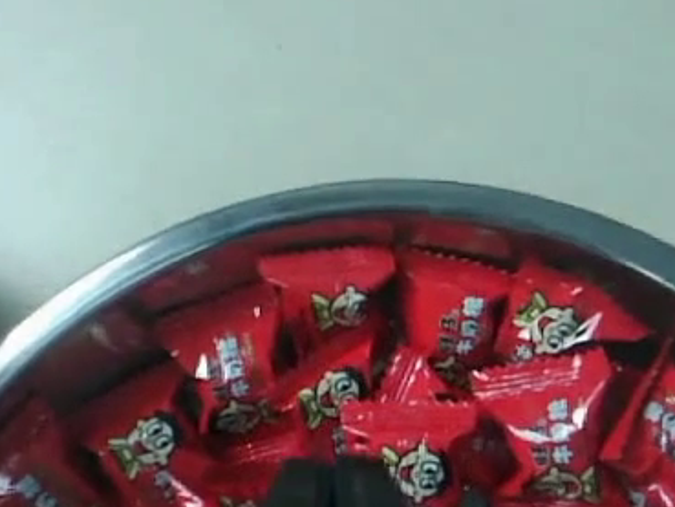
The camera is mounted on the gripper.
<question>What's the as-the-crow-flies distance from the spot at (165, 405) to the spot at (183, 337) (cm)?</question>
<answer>1.6 centimeters</answer>
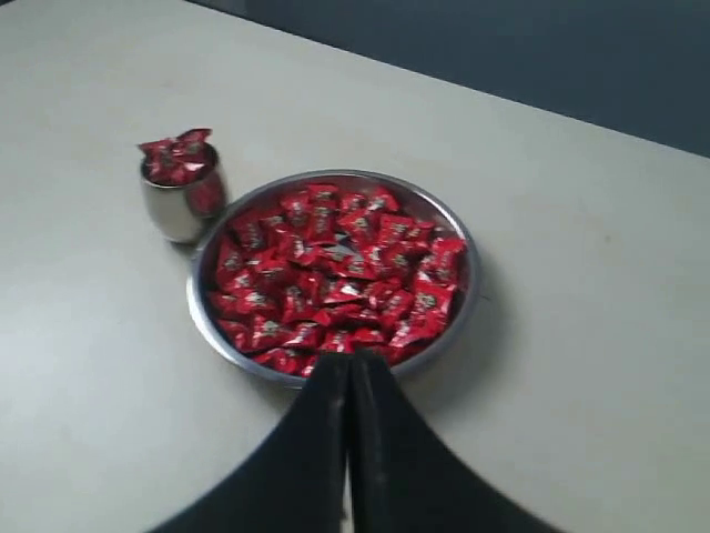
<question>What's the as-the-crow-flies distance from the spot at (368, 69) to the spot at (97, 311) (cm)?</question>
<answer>44.7 centimeters</answer>
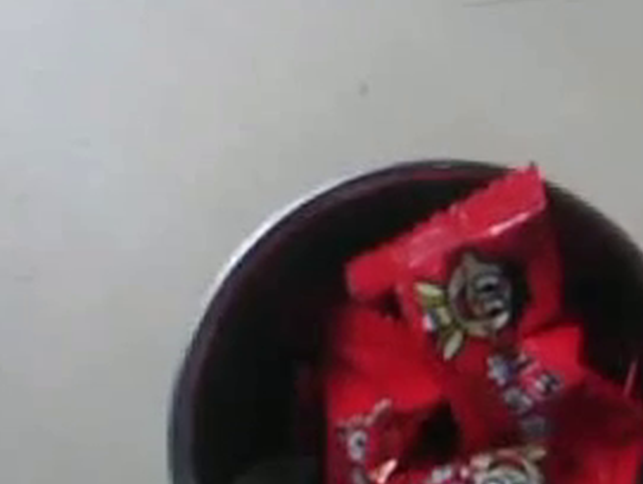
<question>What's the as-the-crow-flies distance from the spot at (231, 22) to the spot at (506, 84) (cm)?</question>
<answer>5.7 centimeters</answer>
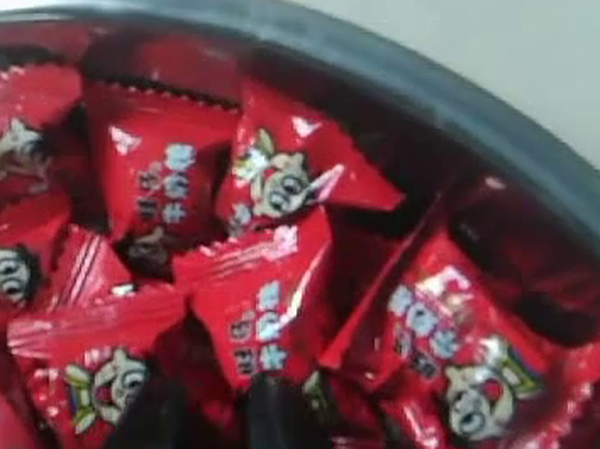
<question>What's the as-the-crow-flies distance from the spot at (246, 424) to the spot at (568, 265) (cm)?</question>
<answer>5.1 centimeters</answer>
